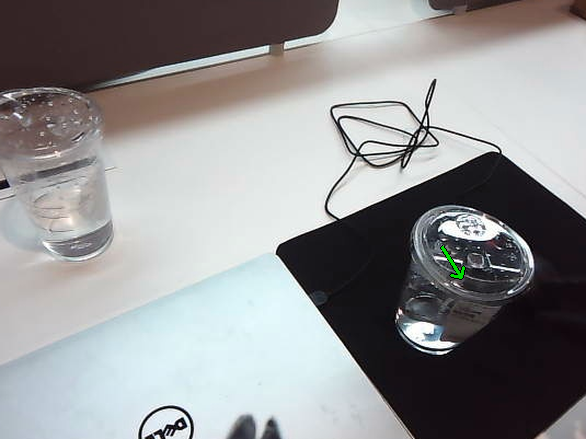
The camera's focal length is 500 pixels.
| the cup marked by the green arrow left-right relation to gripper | Right. |
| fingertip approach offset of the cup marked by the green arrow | 25.3 centimeters. |
